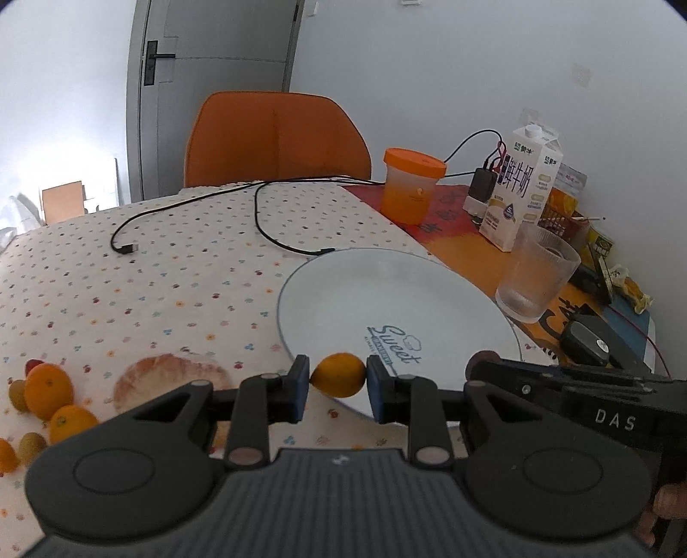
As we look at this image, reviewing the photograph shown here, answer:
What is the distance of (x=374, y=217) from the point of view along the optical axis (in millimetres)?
491

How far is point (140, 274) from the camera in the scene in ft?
0.96

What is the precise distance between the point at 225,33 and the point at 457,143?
1.29 meters

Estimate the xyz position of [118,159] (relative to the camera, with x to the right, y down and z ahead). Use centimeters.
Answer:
(-112.8, -64.4, 124.1)

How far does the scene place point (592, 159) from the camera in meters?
0.55

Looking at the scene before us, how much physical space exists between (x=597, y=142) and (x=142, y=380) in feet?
3.01

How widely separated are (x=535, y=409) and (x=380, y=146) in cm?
122.4

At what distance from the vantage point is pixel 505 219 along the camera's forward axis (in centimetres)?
48.3

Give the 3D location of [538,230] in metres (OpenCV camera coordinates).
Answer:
(0.257, -0.072, 0.353)

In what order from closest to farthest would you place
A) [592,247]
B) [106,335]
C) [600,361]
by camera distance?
[106,335], [600,361], [592,247]

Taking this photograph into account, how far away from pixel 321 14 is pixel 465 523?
70.72 inches

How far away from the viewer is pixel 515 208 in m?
0.46

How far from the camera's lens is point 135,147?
1251 mm

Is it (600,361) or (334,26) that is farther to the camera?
(334,26)

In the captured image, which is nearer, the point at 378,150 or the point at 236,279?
the point at 236,279

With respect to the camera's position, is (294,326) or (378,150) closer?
(294,326)

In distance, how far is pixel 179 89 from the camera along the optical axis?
1216 mm

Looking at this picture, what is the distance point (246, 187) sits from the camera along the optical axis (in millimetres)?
527

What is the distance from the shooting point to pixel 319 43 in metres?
1.24

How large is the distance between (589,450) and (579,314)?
43.5cm

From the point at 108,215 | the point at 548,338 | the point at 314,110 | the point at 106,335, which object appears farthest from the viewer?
the point at 314,110

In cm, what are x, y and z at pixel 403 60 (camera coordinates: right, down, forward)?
(22.5, -81.1, 92.0)

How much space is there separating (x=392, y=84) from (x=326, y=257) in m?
1.02
